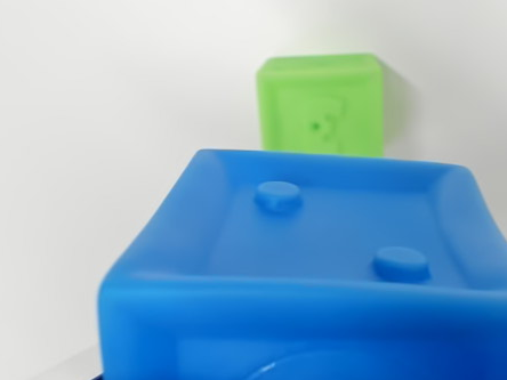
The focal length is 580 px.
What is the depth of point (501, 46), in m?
0.295
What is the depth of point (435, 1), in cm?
28.9
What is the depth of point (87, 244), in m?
0.324
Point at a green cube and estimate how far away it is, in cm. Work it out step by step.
Position in the image: (319, 104)
Edges: (259, 102), (383, 105)
Apparent span = √((383 − 259)² + (105 − 102)²) = 124 px
Actual span ≈ 5.4 cm
Depth = focal length × actual span ÷ apparent span = 580 × 5.4 ÷ 124 = 25.3 cm
